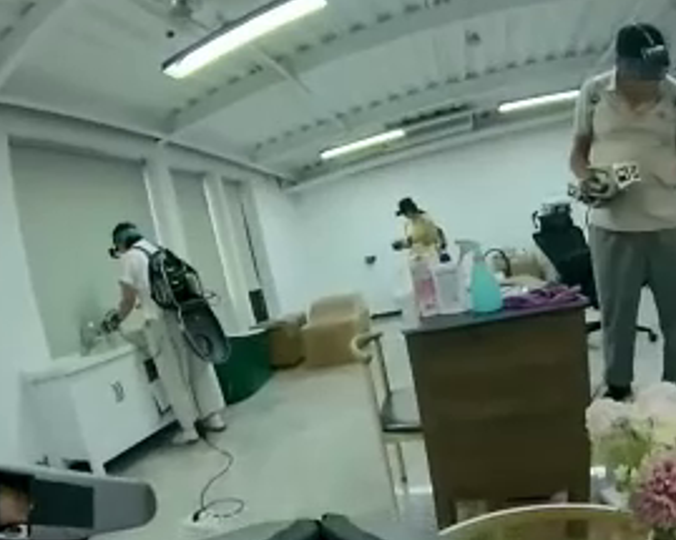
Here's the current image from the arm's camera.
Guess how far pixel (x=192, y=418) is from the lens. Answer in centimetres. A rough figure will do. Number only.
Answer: 239
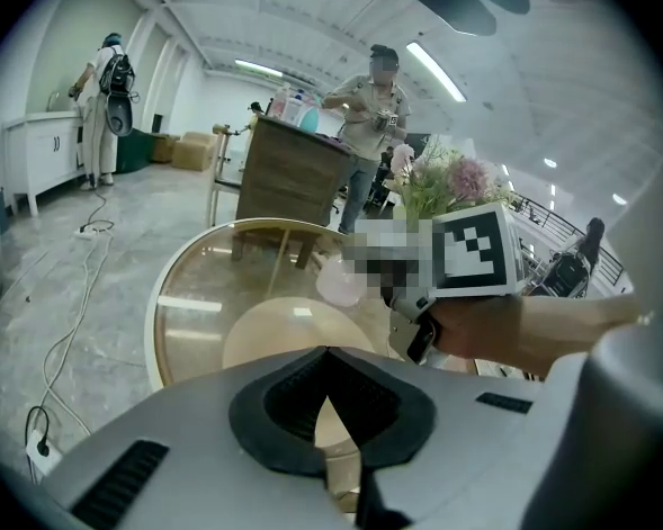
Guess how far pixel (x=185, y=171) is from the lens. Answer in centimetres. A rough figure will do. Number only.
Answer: 200
